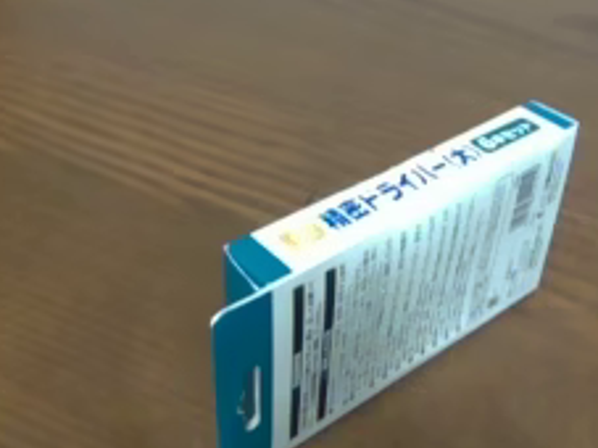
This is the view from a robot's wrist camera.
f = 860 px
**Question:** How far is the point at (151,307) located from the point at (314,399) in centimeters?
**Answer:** around 8.2 cm

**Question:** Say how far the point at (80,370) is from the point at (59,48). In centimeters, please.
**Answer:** around 21.0 cm

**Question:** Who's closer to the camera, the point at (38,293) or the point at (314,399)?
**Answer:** the point at (314,399)

